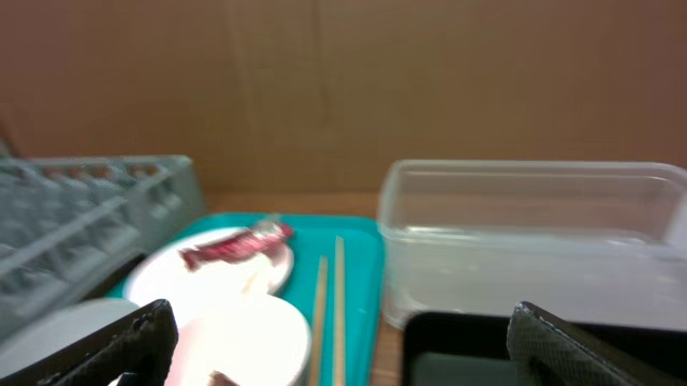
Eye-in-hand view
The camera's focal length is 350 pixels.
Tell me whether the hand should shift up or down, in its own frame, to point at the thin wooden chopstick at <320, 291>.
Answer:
It's down in the gripper's frame.
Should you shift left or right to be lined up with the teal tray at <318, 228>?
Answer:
Left, that's it.
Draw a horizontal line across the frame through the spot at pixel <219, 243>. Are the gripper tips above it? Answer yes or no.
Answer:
No.
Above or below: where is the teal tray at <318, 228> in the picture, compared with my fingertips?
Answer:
The teal tray at <318, 228> appears above the fingertips in the picture.
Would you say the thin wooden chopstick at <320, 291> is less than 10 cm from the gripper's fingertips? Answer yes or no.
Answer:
no
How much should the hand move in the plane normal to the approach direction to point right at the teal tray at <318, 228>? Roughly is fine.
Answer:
Move 1 in left and 8 in down.
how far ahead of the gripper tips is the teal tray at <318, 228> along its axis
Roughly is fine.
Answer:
15 in more.
